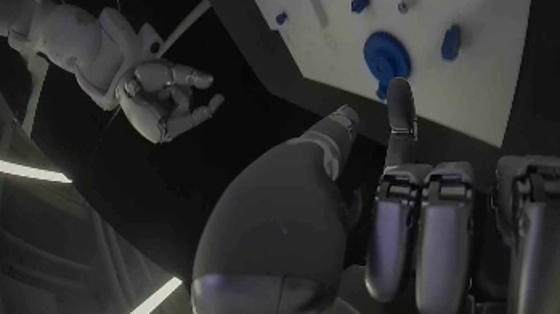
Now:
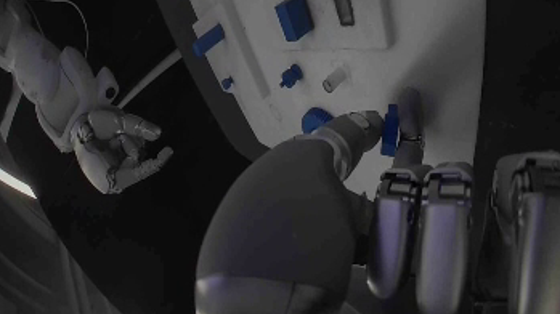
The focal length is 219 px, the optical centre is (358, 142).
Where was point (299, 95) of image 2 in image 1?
[363, 21]
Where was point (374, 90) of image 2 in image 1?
[441, 12]
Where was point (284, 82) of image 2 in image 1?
[354, 7]
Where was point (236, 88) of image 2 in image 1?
[289, 23]
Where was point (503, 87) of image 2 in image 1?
[544, 13]
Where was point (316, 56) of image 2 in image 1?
out of view
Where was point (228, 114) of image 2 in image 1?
[268, 56]
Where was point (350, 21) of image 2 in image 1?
out of view
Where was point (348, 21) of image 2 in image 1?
out of view
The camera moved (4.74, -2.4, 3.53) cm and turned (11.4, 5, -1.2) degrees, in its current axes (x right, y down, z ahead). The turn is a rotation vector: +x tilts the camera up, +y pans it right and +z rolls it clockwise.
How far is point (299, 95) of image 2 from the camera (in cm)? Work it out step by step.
Same point in image 1: (363, 21)
Lens distortion: too large to triangulate
Estimated depth ≈ 22.3 cm
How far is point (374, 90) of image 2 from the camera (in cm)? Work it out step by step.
Same point in image 1: (441, 12)
Lens distortion: too large to triangulate
Estimated depth ≈ 15.6 cm
